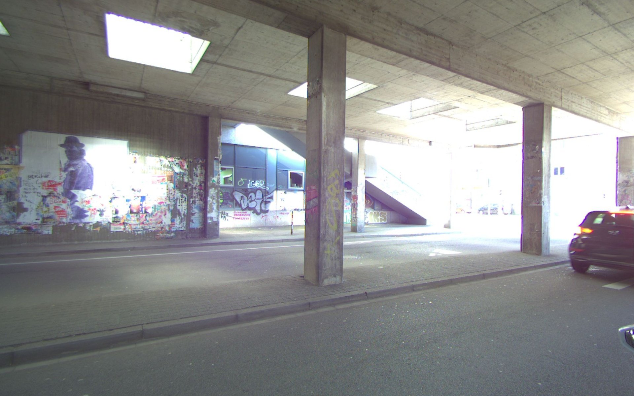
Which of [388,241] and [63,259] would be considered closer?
[63,259]

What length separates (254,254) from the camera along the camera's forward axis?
8.86m

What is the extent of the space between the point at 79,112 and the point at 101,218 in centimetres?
329

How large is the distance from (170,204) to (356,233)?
7.71 meters

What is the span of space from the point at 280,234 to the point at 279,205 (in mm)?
4508

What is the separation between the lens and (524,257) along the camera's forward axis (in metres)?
8.13

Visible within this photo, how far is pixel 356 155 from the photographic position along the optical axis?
15910mm

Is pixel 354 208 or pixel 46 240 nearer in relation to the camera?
pixel 46 240

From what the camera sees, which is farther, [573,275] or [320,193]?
[573,275]

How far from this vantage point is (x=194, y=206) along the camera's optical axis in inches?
480

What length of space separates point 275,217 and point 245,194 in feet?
6.75

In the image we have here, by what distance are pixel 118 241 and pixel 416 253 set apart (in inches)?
365

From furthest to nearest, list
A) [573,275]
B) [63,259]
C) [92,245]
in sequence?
[92,245], [63,259], [573,275]

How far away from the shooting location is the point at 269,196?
17506 millimetres

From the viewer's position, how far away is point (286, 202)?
708 inches

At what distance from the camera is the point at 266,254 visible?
8.84 m

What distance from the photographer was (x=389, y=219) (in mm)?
22044

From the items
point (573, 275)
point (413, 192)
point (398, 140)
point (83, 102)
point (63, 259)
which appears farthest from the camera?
point (413, 192)

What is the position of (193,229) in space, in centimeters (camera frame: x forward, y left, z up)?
(1216, 471, -105)

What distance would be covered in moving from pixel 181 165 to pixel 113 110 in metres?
2.68

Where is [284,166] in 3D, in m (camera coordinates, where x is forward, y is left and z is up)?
(17.90, 1.90, 1.78)

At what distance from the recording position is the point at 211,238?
1178 cm

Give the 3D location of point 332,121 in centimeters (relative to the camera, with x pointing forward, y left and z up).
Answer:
(533, -21, 124)
